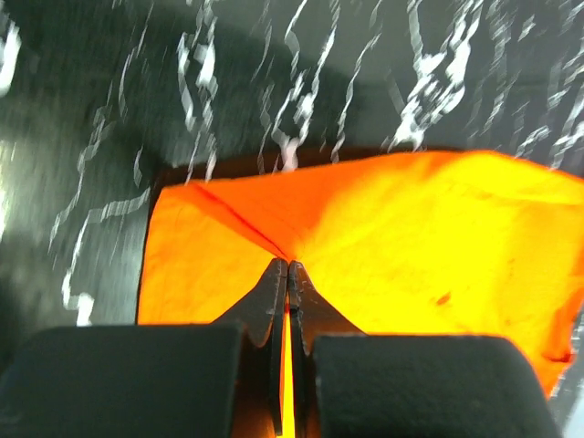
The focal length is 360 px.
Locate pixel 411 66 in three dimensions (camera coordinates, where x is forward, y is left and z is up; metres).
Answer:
(0.256, -0.086, 0.113)

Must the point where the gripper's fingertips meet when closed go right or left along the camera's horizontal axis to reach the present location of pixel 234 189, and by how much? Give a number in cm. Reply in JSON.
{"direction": "left", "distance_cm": 3.3}

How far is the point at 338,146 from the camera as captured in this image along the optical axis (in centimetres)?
24.6

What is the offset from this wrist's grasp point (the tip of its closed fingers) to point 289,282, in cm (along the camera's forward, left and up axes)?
(-3.3, -0.1, 0.0)

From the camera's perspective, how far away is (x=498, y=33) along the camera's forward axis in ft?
0.948

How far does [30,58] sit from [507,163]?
0.367 metres

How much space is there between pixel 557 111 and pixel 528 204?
0.098 metres

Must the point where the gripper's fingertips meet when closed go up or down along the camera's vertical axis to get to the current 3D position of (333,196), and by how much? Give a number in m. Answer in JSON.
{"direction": "up", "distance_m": 0.037}

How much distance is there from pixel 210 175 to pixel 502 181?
279 millimetres

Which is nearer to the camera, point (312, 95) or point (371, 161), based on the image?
point (312, 95)

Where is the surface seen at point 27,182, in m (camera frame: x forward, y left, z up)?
(0.168, 0.127, 0.019)

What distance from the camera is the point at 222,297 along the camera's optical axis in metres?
0.226

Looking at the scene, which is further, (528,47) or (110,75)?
(528,47)

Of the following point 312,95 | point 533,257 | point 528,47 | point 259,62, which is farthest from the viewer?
point 533,257

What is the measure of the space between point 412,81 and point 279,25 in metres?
0.112

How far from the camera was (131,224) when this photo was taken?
0.196 m

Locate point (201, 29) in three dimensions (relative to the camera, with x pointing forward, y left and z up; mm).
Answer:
(185, 48, 101)

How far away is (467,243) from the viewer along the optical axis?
1.125 feet

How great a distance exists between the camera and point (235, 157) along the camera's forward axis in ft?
0.700

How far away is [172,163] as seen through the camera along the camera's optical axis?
197 millimetres

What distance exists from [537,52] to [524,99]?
4.0 centimetres

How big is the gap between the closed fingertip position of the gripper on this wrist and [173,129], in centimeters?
10.3

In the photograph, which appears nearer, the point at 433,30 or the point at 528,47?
the point at 433,30

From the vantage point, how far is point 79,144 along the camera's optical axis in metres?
0.174

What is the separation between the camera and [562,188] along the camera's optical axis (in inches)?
15.37

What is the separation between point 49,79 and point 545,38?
387mm

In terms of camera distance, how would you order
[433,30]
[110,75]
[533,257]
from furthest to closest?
[533,257] → [433,30] → [110,75]
